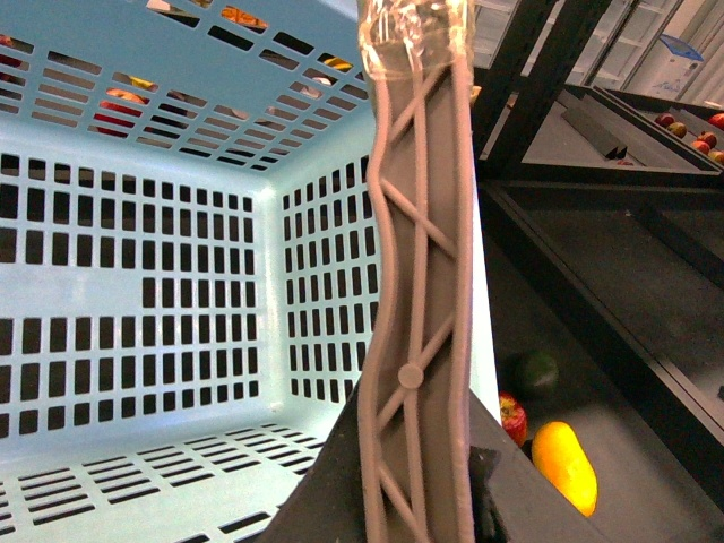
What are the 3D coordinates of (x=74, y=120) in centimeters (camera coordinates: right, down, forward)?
(-18.2, -9.9, 28.2)

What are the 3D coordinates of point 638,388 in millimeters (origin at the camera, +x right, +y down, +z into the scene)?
(463, 185, 749)

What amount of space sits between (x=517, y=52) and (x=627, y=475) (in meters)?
0.740

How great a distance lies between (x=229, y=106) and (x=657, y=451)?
2.564ft

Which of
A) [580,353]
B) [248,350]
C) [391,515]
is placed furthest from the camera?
[580,353]

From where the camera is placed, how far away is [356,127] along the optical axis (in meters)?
0.297

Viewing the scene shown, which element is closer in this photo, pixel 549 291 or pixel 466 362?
pixel 466 362

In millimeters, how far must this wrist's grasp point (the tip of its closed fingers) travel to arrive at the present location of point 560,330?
835

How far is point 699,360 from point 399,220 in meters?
1.059

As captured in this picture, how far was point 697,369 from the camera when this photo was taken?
85.9 centimetres

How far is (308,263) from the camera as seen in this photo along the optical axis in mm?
340

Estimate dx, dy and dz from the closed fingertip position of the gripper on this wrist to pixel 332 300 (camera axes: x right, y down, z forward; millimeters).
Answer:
(-32, -3, 220)

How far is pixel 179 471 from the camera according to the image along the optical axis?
0.833 feet

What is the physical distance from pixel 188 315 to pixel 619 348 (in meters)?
0.731

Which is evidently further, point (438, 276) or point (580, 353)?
point (580, 353)

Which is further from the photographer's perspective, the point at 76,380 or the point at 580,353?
the point at 580,353

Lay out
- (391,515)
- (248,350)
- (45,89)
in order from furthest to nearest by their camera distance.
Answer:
1. (248,350)
2. (45,89)
3. (391,515)

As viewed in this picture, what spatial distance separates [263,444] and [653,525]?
23.21 inches

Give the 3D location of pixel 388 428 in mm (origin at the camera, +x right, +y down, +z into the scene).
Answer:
(4, 23, 70)

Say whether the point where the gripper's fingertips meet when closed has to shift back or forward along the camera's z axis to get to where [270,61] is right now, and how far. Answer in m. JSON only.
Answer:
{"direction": "forward", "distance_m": 0.134}

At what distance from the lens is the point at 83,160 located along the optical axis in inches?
11.75

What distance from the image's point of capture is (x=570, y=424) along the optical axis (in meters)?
0.681

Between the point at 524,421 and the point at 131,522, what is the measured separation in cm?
49.8

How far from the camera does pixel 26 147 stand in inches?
10.93

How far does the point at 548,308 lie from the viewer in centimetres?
89.1

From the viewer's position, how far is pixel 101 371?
295 millimetres

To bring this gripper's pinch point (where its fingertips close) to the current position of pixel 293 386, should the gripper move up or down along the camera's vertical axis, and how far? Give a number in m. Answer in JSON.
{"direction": "down", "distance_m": 0.067}
